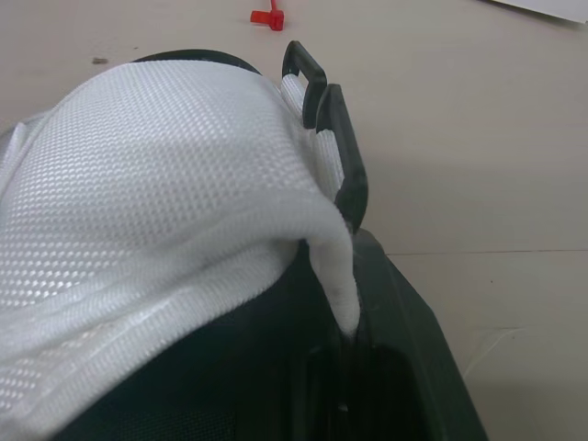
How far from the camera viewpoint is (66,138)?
7.4 cm

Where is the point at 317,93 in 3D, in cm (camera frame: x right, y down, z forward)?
(0.6, -3.0, 8.7)

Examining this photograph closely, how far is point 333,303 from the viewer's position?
0.203ft

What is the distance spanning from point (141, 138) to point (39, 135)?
0.111 ft

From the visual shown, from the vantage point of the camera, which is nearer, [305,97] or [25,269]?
[25,269]

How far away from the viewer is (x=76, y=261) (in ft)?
0.199

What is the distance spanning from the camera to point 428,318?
0.062 m

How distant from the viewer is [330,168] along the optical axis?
0.240ft

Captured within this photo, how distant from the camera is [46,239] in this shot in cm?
6.2

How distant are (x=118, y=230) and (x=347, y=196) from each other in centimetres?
4.0

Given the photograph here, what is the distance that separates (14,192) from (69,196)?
17 millimetres

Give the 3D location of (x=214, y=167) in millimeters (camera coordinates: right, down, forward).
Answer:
(-13, -8, 62)

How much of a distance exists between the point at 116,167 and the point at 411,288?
0.189 ft

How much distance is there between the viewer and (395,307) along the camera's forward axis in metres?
0.062

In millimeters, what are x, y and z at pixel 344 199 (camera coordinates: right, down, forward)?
(9, -3, 66)

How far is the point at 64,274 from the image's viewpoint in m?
0.060

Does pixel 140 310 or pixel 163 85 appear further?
pixel 163 85

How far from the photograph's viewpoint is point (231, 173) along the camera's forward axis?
0.200 feet

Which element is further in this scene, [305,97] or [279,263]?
[305,97]

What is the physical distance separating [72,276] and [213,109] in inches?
1.54
